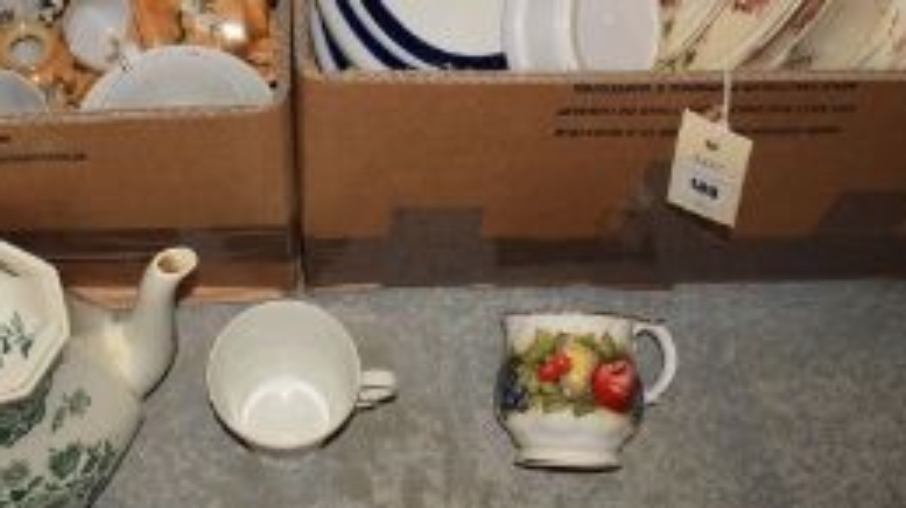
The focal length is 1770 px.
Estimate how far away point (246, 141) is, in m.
0.951
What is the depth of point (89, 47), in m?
1.093
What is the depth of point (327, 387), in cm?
106.2
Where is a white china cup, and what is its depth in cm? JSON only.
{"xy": [292, 376], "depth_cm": 107.0}
